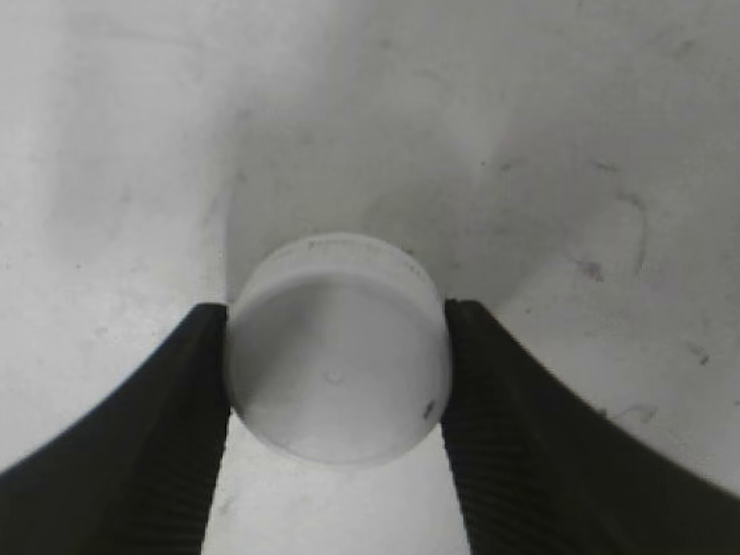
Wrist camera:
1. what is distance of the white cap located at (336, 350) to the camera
~10.7 cm.
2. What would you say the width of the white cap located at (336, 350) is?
~3.7 cm.
